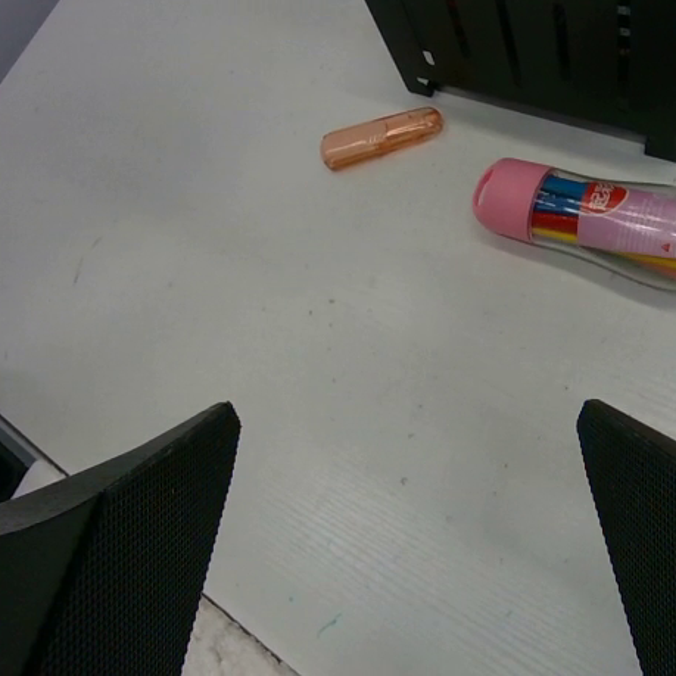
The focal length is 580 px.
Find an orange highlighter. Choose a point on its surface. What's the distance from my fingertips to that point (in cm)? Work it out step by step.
Where the fingertips would meet: pixel (408, 401), depth ≈ 14.9 cm
Orange highlighter: pixel (380, 137), depth ≈ 38.3 cm
Ahead = object depth - fingertip depth = 38.3 - 14.9 = 23.4 cm
Right of the fingertips ≈ -2.0 cm
Down from the fingertips ≈ -14.6 cm
Distance = √(ahead² + right² + down²) = √(23.4² + (-2.0)² + (-14.6)²) = 27.7 cm
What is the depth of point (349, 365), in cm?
35.1
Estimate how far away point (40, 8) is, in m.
0.617
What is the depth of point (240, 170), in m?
0.433
